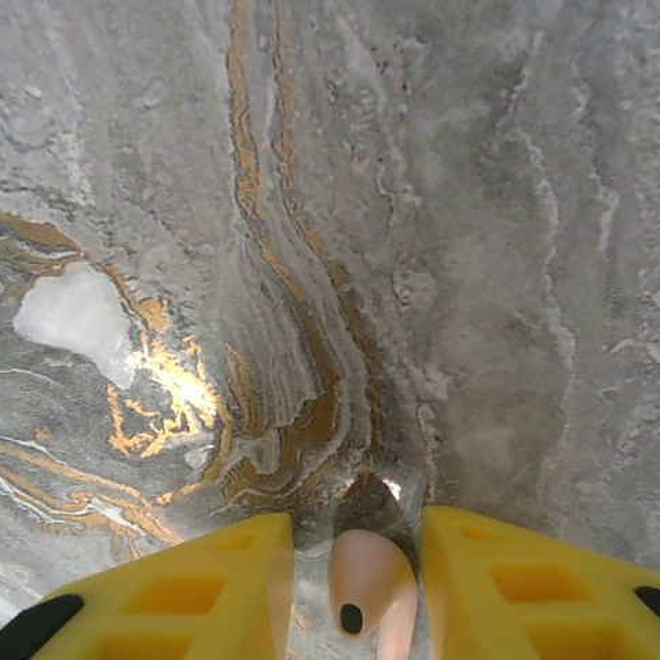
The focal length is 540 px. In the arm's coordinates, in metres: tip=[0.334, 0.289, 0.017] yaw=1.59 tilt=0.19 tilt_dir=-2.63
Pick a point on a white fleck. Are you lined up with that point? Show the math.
White fleck: at (72, 312)
Going straight down, the gripper lands at: (357, 533)
Offset right in the picture ~ -0.046 m
Offset up in the picture ~ 0.039 m
Picture right, in the arm's axes = (cos(yaw), sin(yaw)) = (cos(1.59), sin(1.59)) = (-0.019, 1.000)
Picture up, in the arm's axes = (-sin(yaw), cos(yaw)) = (-1.000, -0.019)
Move = offset right * picture right + offset up * picture up = -0.046 * (-0.019, 1.000) + 0.039 * (-1.000, -0.019) = (-0.038, -0.047) m
Goal = tip + move = (0.334, 0.289) + (-0.038, -0.047) = (0.296, 0.242) m
Distance to move = sqrt((-0.038)**2 + (-0.047)**2) = 0.060 m
Lined up (within 0.02 m)? 0.060 >= 0.02, so no
